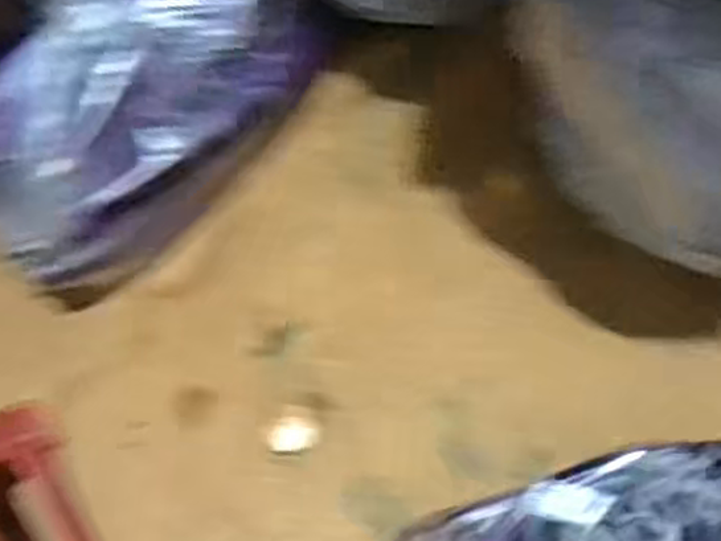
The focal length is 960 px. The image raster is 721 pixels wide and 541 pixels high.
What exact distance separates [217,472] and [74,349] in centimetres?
20.2

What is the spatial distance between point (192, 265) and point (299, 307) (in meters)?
0.12

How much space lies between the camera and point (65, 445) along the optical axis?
1016 millimetres

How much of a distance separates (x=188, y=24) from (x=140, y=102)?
8.5 centimetres

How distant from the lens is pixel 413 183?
3.428ft

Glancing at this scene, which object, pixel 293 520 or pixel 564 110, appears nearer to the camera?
pixel 564 110

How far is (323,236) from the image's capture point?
104.8cm

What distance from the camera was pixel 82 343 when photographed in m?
1.03

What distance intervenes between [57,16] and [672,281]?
0.65 meters

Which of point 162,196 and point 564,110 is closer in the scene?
point 564,110

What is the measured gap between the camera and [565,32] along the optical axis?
27.54 inches

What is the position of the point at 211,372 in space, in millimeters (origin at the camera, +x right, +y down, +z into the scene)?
(-162, 111, 1036)

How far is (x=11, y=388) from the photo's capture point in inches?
39.55

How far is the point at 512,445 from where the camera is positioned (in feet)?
3.27

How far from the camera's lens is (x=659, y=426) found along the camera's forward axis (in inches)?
37.73

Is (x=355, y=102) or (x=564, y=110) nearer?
(x=564, y=110)

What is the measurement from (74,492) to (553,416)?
516mm

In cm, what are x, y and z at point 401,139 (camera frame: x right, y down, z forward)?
(4.3, -13.7, 104.6)

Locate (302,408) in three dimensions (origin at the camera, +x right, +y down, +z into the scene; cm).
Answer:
(-6.3, 14.8, 102.2)

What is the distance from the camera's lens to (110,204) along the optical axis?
0.96 m

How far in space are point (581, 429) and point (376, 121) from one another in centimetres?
39.0
